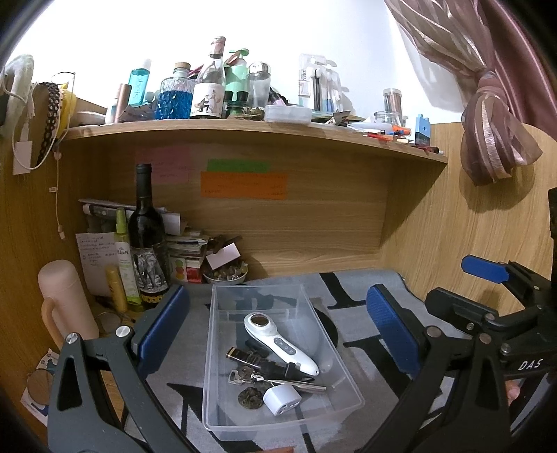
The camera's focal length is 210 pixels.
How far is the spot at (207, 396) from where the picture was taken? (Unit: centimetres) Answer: ~15.6cm
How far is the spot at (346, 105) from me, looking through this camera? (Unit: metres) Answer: ~0.513m
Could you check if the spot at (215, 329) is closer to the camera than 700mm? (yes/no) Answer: yes
